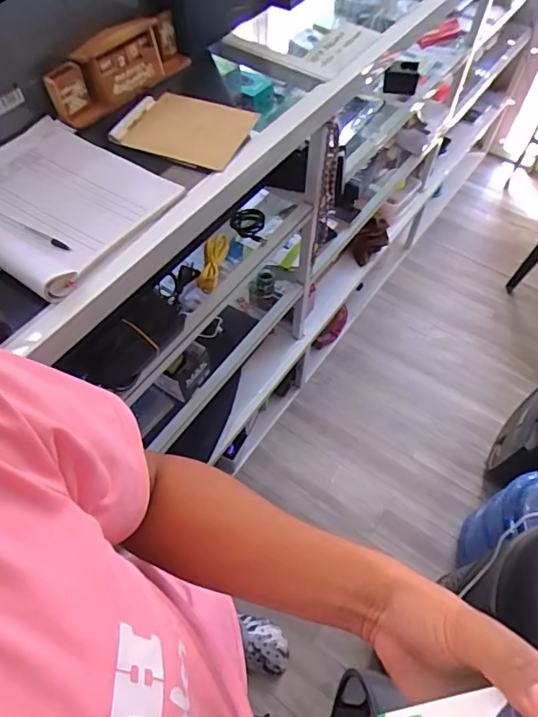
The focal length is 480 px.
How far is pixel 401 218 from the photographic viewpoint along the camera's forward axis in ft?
5.194

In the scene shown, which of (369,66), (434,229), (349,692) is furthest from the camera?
(434,229)

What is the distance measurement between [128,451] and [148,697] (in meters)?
0.165

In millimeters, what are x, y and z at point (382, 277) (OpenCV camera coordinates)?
(424, -303, 1777)

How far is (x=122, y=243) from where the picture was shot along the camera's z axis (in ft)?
1.756

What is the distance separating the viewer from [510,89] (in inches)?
73.80

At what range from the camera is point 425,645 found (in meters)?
0.269

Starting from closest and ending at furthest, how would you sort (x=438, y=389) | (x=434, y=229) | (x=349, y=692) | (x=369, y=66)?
(x=369, y=66)
(x=349, y=692)
(x=438, y=389)
(x=434, y=229)

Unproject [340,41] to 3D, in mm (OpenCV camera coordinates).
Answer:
(114, -504, 751)

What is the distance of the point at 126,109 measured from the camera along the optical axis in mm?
624

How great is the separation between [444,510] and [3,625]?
1373mm

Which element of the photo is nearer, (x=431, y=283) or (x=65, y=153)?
(x=65, y=153)

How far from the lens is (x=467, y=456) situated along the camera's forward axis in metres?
1.500

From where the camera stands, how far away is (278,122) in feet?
2.214

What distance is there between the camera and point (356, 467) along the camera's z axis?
146.5 centimetres

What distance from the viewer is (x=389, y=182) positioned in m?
1.410

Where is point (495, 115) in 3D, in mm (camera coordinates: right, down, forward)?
(922, -989, 1926)

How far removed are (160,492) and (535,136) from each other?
87.16 inches

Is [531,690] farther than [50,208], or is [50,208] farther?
[50,208]

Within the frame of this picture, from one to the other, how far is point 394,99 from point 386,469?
101.1 centimetres

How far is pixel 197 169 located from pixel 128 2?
0.276 meters

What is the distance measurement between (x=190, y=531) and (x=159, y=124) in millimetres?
521

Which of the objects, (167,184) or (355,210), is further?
(355,210)
